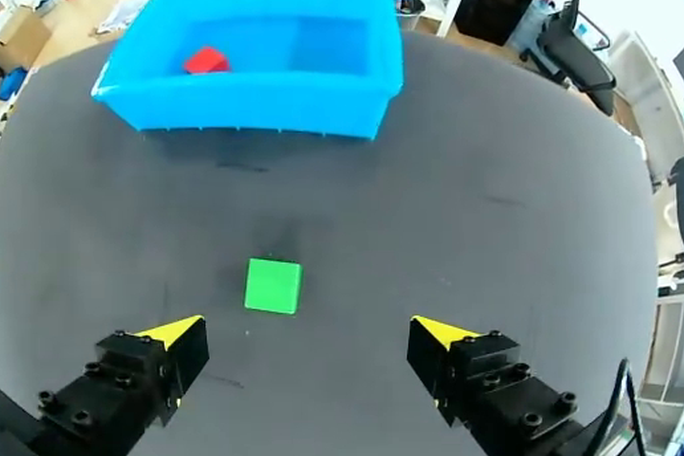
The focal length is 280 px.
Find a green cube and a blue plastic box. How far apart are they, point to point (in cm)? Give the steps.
Green cube: at (272, 279), depth ≈ 15.7 cm
Blue plastic box: at (304, 29), depth ≈ 23.0 cm
Offset across the image ≈ 22.4 cm
Depth offset = 23.0 - 15.7 = 7.3 cm
Straight-line distance = √(offset across the image² + depth offset²) = √(22.4² + 7.3²) = 23.6 cm
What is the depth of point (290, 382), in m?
0.17
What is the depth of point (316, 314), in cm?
17.9
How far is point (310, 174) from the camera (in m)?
0.20
